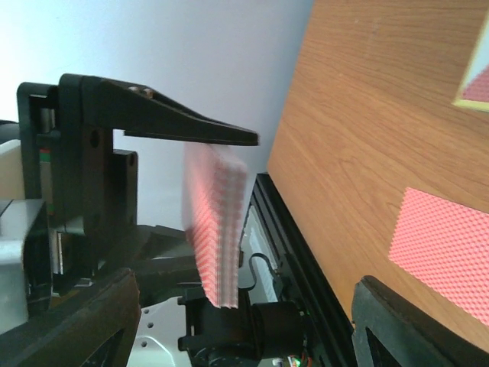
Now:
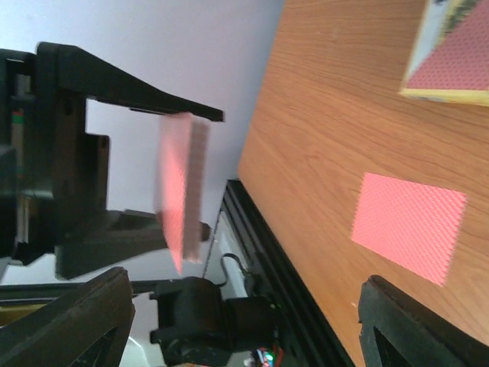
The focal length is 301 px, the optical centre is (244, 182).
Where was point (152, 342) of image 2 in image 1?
[180, 349]
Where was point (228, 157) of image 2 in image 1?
[257, 151]
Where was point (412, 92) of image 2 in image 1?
[468, 104]
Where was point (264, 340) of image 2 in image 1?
[292, 349]
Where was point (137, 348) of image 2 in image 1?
[167, 354]
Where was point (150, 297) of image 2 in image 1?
[179, 302]
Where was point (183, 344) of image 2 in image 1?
[211, 352]
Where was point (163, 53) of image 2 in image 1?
[190, 46]
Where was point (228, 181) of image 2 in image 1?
[258, 175]
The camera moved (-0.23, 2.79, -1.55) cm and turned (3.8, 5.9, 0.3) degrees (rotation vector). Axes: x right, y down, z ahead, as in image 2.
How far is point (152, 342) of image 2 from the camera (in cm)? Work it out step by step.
In image 1: (180, 349)
Lens distortion: small
Without the rotation = (180, 349) rotated by (-3.8, -5.9, -0.3) degrees = (144, 382)
Parallax in y = 382 - 342 = 40 px
Pixels from centre = 382 - 182 = 200 px
Depth = (focal length * move down - pixels from centre * move ahead) / parallax = (301 * 2.79 - 200 * (-1.55)) / 40 = (839.79 - (-310)) / 40 = 1149.79 / 40 = 28.7 cm
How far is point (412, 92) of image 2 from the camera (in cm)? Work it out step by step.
In image 1: (468, 104)
Lens distortion: small
Without the rotation = (468, 104) rotated by (-3.8, -5.9, -0.3) degrees = (420, 128)
Parallax in y = 128 - 92 = 36 px
Pixels from centre = 128 - 182 = -54 px
Depth = (focal length * move down - pixels from centre * move ahead) / parallax = (301 * 2.79 - (-54) * (-1.55)) / 36 = (839.79 - 83.7) / 36 = 756.09 / 36 = 21.0 cm
